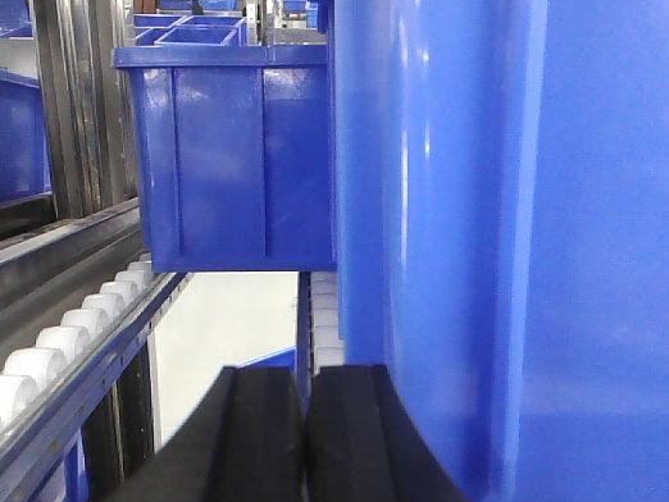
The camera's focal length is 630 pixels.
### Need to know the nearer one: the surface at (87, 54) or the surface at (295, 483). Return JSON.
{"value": "surface at (295, 483)"}

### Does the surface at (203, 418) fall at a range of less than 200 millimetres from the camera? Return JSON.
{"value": true}

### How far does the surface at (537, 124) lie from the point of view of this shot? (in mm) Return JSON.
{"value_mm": 155}

